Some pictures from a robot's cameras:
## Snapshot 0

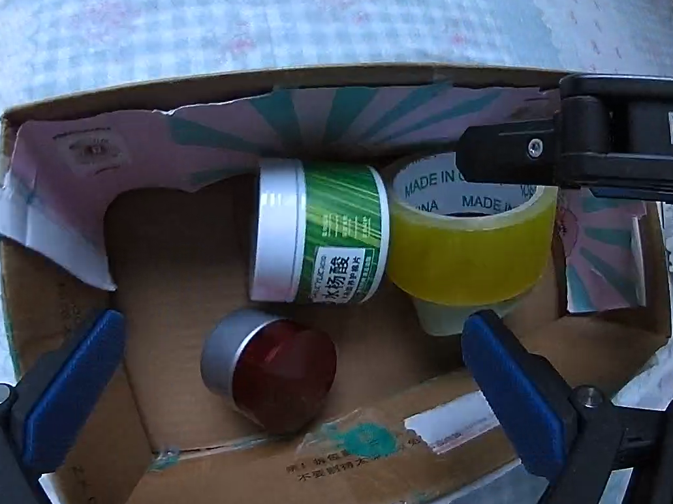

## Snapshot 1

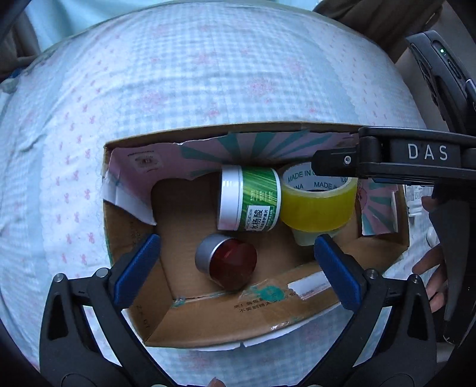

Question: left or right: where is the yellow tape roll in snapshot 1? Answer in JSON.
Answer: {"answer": "right"}

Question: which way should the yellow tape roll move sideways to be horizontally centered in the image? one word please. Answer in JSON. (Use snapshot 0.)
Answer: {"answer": "left"}

